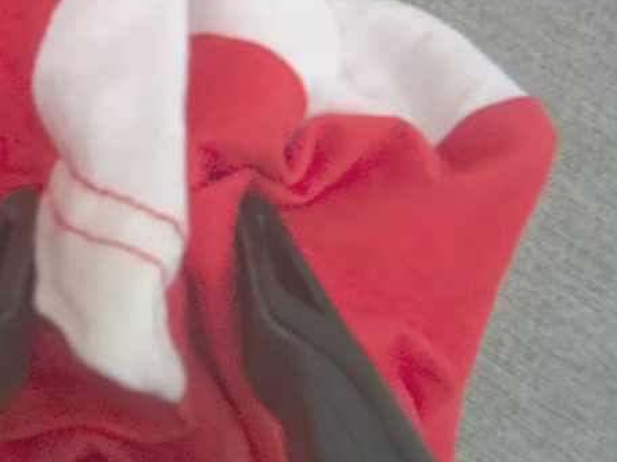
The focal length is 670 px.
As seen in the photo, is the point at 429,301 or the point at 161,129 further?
the point at 429,301

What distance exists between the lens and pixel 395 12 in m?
0.132

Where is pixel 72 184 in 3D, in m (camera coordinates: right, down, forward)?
(-0.029, -0.005, 0.082)

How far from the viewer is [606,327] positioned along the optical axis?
17.4 centimetres

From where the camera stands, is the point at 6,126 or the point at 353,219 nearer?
the point at 6,126

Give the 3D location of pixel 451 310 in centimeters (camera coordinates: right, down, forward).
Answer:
(2.2, 1.2, 12.1)

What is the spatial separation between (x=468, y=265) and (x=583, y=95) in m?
0.084

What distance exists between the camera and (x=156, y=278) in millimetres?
83

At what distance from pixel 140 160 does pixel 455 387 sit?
0.065 meters

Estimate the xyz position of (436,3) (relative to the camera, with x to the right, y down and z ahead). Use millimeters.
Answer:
(30, -55, 171)

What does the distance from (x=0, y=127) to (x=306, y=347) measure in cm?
5.4

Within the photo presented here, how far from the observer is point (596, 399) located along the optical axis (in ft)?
0.558

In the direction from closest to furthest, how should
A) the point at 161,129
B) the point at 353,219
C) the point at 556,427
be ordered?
1. the point at 161,129
2. the point at 353,219
3. the point at 556,427

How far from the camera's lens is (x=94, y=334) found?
8.3cm

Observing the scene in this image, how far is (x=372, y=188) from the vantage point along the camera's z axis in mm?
120

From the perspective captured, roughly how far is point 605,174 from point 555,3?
0.044 meters

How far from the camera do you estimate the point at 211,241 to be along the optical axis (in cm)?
9.9

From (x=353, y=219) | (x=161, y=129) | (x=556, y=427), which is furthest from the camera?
(x=556, y=427)

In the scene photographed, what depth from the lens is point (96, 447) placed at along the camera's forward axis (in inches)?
3.79

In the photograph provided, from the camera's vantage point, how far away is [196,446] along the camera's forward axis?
101mm

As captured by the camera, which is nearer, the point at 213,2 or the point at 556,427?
the point at 213,2

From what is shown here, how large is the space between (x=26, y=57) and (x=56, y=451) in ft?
0.192

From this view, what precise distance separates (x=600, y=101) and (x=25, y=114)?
0.144 m
